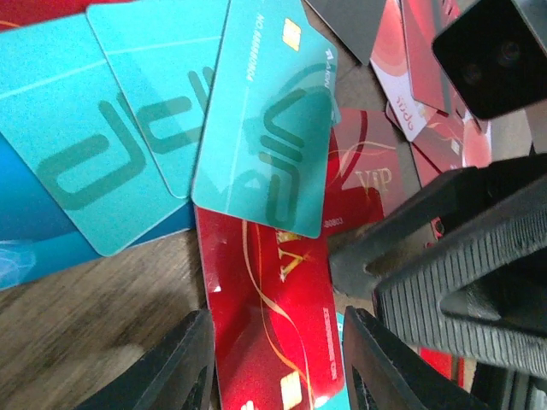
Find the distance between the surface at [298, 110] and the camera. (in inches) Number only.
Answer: 5.0
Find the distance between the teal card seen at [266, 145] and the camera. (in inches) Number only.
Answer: 4.6
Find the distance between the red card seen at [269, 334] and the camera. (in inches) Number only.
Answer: 4.4
